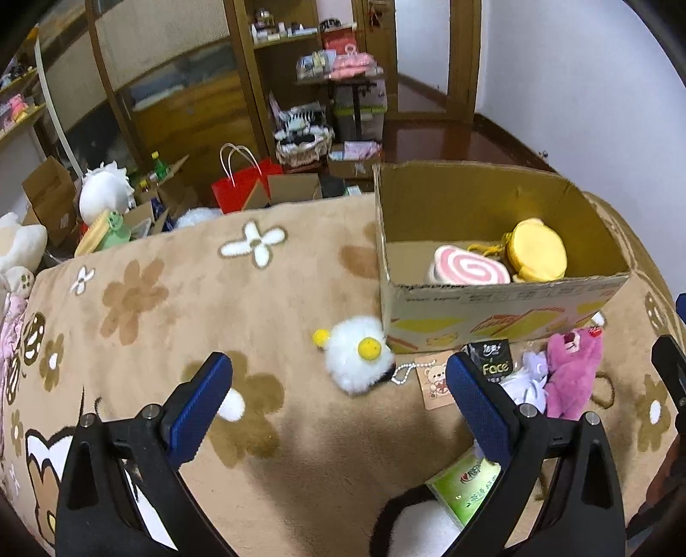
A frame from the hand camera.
Check whether the yellow round plush at (538, 250) lies at a greater depth than the cardboard box at (506, 295).
yes
Under 7 centimetres from the camera, the green packet at (465, 483)?
no
What's the distance from my viewpoint to the bear tag at (436, 379)? Round it. Answer in a sentence.
The distance between the camera and the bear tag at (436, 379) comes out to 21 centimetres.
From the camera's point of view, which is nearer: the pink swirl plush at (468, 268) or the red bag at (240, 188)? Use a full sentence.
Depth-wise, of the pink swirl plush at (468, 268) and the red bag at (240, 188), the nearer is the pink swirl plush.
